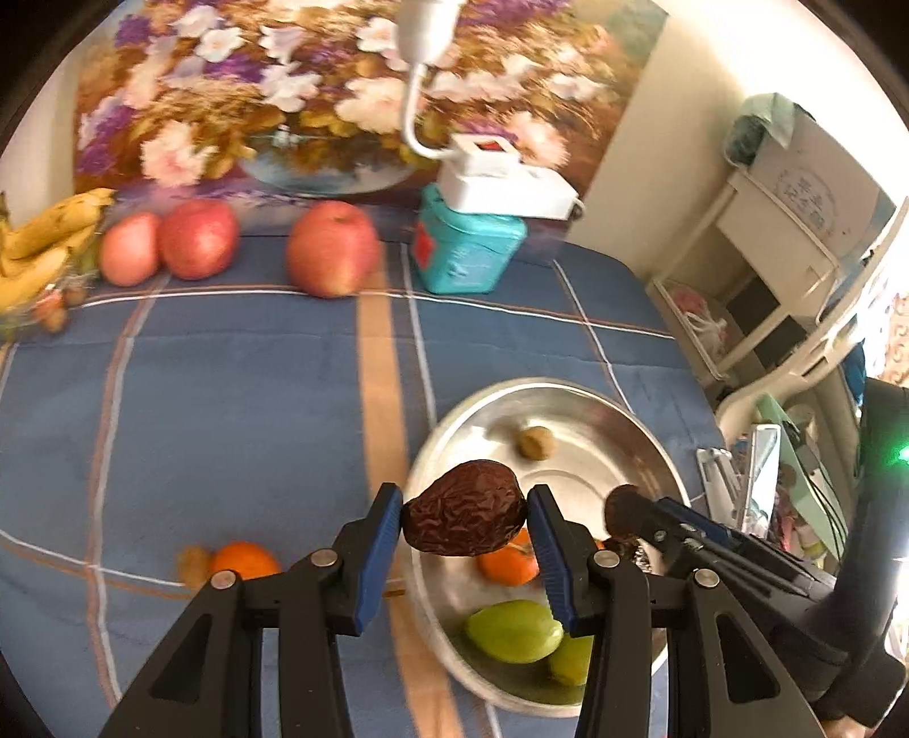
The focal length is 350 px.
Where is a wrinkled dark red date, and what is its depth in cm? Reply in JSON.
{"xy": [463, 515], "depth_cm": 10.5}
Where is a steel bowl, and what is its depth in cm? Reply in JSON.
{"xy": [616, 413], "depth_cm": 26.1}
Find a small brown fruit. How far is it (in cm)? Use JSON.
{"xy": [194, 562], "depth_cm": 12.5}
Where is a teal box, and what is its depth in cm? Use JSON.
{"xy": [463, 250], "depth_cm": 26.8}
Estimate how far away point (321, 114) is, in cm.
20.8
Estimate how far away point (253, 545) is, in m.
0.143
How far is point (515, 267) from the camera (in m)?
0.377
